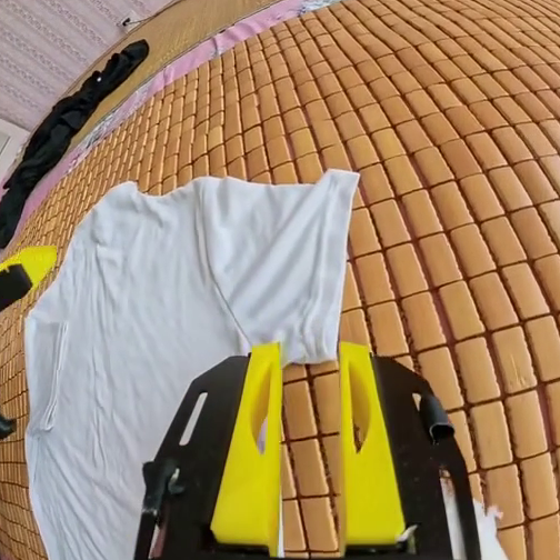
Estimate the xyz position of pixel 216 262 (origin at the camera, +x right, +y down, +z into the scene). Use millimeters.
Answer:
(-53, -15, 258)

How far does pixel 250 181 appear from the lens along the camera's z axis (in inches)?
11.31

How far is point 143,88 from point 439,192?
2.077ft

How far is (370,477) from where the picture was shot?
0.193 ft

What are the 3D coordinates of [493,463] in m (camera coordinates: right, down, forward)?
(0.119, 0.096, 0.126)

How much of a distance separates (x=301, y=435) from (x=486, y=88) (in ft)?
1.07

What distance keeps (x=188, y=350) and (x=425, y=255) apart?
0.646ft

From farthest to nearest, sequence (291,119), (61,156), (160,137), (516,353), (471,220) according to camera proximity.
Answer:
(61,156), (160,137), (291,119), (471,220), (516,353)

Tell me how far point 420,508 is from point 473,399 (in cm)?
12.6

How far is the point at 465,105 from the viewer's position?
22.3cm

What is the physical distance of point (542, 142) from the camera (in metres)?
0.18

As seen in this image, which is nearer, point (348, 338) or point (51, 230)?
point (348, 338)

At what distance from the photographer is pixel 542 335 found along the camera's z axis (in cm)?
14.0

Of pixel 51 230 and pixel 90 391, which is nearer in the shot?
pixel 90 391

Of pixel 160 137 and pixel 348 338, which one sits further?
pixel 160 137

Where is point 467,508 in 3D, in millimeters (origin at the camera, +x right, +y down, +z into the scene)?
(42, 49, 49)

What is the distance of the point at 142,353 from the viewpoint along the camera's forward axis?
27.8 cm

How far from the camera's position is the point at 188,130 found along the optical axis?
15.26 inches

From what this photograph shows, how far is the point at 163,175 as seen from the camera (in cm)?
36.6

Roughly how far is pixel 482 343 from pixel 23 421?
606 mm

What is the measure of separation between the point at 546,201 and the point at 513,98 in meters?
0.12

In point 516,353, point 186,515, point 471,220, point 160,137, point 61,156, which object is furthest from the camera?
point 61,156

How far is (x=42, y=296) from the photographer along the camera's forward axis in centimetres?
42.2
